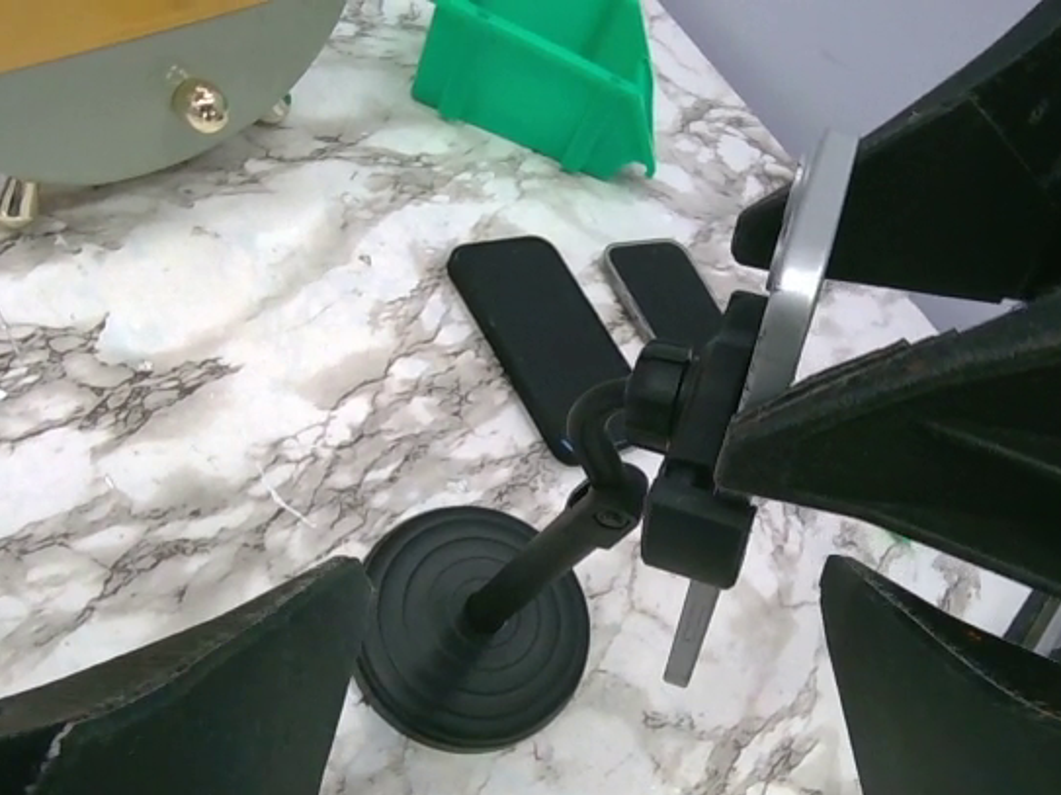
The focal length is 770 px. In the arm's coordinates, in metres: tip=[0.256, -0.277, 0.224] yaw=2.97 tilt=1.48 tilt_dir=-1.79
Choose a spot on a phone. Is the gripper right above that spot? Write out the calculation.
Phone: at (550, 340)
Where the gripper would land: (372, 788)
Error right in the picture ≈ 0.052 m
Error up in the picture ≈ 0.250 m
Picture right, in the arm's axes = (cos(yaw), sin(yaw)) = (cos(2.97), sin(2.97)) = (-0.985, 0.171)
Picture up, in the arm's axes = (-sin(yaw), cos(yaw)) = (-0.171, -0.985)
Move = error right · picture right + error up · picture up = 0.052 · (-0.985, 0.171) + 0.250 · (-0.171, -0.985) = (-0.094, -0.237) m
Goal = tip + move = (0.256, -0.277) + (-0.094, -0.237) = (0.162, -0.514) m
Length of the move = √((-0.094)² + (-0.237)²) = 0.255 m
Lined up (within 0.02 m)? 0.255 ≥ 0.02, so no
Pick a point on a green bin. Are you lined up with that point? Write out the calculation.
Green bin: at (550, 73)
Where the gripper would land: (372, 788)
Error right in the picture ≈ 0.017 m
Error up in the picture ≈ 0.421 m
Picture right, in the arm's axes = (cos(yaw), sin(yaw)) = (cos(2.97), sin(2.97)) = (-0.985, 0.171)
Picture up, in the arm's axes = (-sin(yaw), cos(yaw)) = (-0.171, -0.985)
Move = error right · picture right + error up · picture up = 0.017 · (-0.985, 0.171) + 0.421 · (-0.171, -0.985) = (-0.089, -0.412) m
Goal = tip + move = (0.256, -0.277) + (-0.089, -0.412) = (0.167, -0.689) m
Length of the move = √((-0.089)² + (-0.412)²) = 0.422 m
Lined up (within 0.02 m)? 0.422 ≥ 0.02, so no
